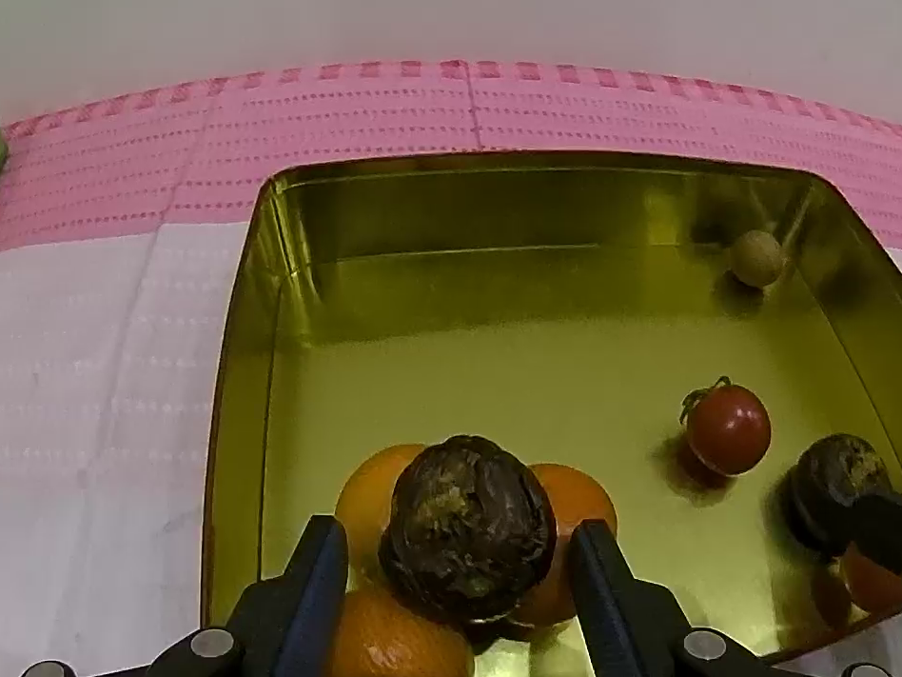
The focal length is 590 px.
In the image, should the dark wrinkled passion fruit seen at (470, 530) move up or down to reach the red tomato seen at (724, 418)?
up
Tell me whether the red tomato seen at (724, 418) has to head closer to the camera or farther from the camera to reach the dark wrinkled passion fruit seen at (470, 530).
closer
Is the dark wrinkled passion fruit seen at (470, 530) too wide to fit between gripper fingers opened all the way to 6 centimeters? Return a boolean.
false
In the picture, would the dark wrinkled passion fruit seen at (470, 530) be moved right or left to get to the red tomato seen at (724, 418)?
right
